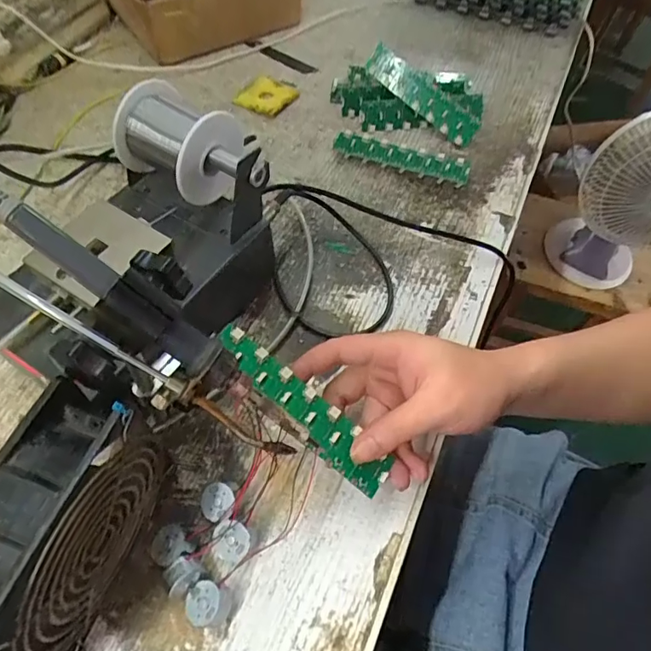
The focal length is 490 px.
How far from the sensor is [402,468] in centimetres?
31.7

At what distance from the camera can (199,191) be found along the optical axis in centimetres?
34.4

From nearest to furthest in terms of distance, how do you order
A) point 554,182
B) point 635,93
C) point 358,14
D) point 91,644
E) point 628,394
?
1. point 91,644
2. point 628,394
3. point 358,14
4. point 554,182
5. point 635,93

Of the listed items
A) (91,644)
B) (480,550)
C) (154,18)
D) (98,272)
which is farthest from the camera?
(154,18)

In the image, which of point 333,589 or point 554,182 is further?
point 554,182

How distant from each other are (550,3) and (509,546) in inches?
23.91

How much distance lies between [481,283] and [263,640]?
315 millimetres

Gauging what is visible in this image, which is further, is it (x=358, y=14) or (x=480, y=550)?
(x=358, y=14)

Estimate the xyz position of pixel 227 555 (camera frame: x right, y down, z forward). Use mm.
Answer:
(-60, 141, 304)

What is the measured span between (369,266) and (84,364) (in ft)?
0.863

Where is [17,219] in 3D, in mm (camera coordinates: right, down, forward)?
(-132, -45, 211)

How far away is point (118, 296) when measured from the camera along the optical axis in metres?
0.225

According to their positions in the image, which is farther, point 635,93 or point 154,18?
point 635,93

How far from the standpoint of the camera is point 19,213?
21.1 cm

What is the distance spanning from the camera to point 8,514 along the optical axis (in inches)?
8.15

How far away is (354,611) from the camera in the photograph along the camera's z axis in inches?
11.81

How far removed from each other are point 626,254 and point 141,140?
0.800 metres

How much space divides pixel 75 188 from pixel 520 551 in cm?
50.7

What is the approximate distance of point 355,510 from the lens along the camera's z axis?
33.2cm

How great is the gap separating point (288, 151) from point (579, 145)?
0.920m

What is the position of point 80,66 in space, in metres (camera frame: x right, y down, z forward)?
(-0.276, -0.291, 0.557)

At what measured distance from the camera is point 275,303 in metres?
0.416

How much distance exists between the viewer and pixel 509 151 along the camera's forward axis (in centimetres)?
52.1
